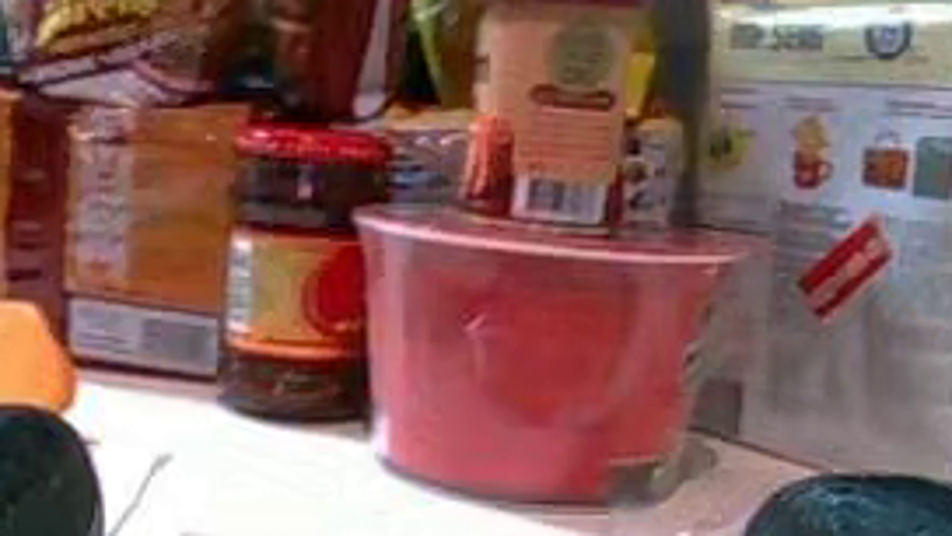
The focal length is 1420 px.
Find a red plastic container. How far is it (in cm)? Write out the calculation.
Pixel: (526, 348)
Endpoints: (371, 344), (688, 373)
Size in the image = √((688 − 371)² + (373 − 344)²) = 318 px
True size ≈ 10.4 cm
Distance = focal length × true size / size in the image = 1420 × 10.4 / 318 = 46.4 cm
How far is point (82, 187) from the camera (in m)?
0.600
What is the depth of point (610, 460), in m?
0.458
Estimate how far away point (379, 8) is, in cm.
57.1
